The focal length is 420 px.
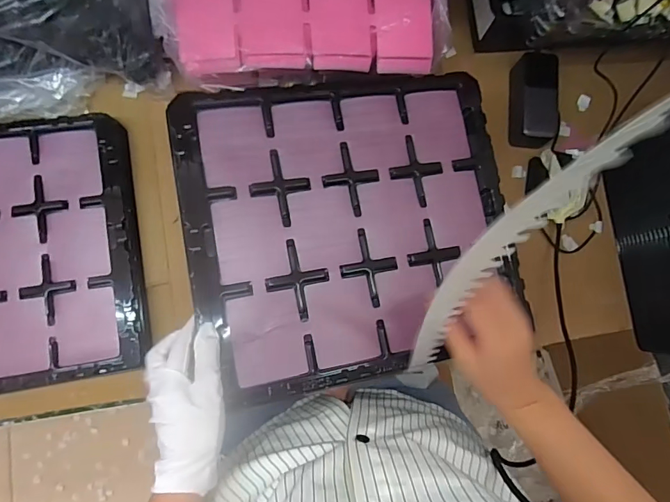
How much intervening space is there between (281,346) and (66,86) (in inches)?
16.97

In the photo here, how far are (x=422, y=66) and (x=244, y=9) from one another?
8.96 inches

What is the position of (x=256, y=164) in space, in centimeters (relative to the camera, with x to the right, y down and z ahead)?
(-8.7, -9.6, 47.0)

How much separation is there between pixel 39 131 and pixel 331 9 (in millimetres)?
404

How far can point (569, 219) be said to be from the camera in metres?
0.643

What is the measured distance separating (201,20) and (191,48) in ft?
0.116

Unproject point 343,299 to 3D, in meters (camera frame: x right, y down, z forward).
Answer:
(0.009, 0.054, 0.466)

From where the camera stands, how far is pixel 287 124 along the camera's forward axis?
1.592 feet

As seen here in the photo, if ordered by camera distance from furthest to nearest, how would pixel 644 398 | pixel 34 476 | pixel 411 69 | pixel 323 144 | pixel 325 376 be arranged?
pixel 34 476 → pixel 644 398 → pixel 411 69 → pixel 323 144 → pixel 325 376

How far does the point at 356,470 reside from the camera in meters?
0.318

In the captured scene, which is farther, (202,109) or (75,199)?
(75,199)

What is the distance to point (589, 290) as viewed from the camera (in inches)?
25.26

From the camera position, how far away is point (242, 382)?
42.2 cm

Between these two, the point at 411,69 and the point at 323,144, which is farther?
the point at 411,69

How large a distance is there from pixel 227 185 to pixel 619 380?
97.2cm

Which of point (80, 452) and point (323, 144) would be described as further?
point (80, 452)

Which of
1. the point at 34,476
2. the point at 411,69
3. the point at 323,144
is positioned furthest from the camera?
the point at 34,476

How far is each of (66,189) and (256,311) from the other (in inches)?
12.63

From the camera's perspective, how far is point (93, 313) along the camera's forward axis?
0.538m

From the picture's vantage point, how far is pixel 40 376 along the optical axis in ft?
1.727

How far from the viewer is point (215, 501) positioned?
1.244 feet

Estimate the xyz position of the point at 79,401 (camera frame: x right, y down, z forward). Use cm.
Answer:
(-33.8, 20.0, 56.3)

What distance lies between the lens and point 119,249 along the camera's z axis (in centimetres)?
54.8
